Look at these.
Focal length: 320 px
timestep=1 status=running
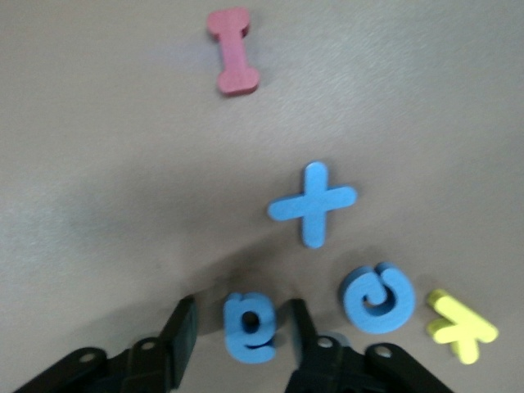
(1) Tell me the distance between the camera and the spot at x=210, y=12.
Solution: 132 millimetres
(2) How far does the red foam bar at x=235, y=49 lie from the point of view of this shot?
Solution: 128 millimetres
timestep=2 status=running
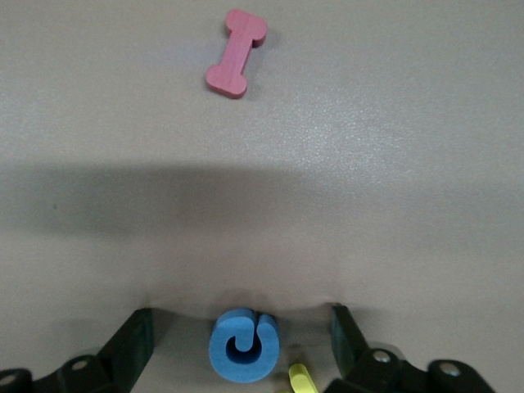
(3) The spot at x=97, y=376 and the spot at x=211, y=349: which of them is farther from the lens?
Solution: the spot at x=211, y=349
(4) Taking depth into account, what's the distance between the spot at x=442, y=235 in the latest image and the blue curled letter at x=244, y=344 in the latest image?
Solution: 103 millimetres
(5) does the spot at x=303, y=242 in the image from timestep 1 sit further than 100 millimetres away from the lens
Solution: yep
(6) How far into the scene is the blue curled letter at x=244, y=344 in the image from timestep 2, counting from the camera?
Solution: 140 millimetres
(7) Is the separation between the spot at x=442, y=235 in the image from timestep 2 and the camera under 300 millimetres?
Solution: yep
